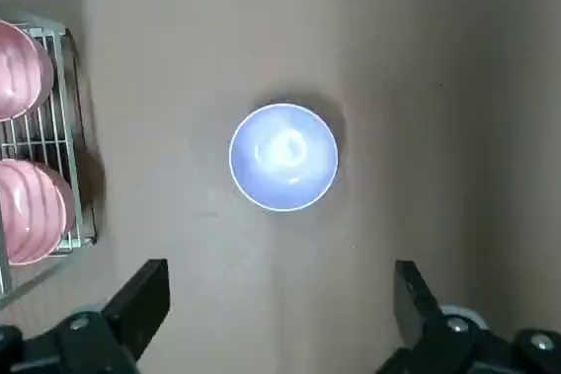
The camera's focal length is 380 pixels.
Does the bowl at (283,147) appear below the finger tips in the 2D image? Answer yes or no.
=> no
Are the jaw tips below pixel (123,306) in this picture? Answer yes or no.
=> no
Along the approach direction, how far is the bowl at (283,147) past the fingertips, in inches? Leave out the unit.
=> 14.4
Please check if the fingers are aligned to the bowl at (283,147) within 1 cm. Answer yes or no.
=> no
